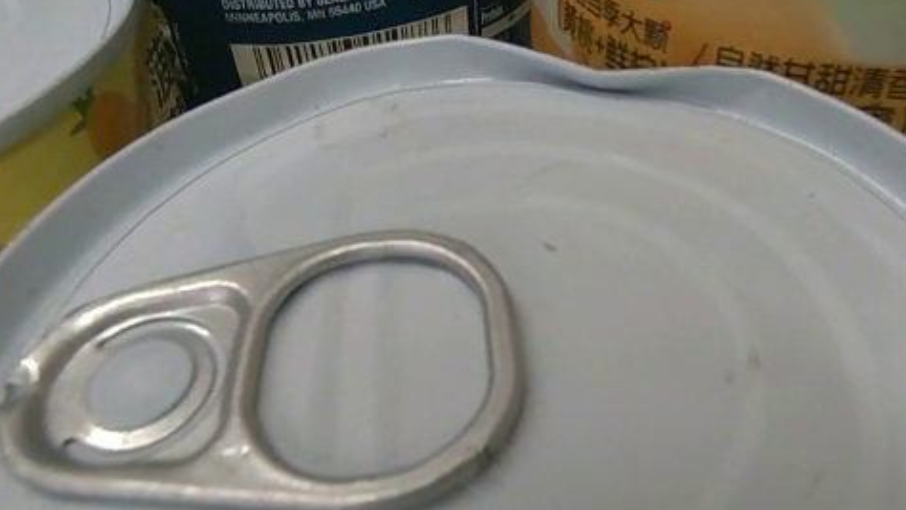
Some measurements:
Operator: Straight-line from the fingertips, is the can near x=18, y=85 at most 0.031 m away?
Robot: No
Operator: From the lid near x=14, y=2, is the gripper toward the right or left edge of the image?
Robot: right
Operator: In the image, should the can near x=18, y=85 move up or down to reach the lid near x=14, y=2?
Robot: up
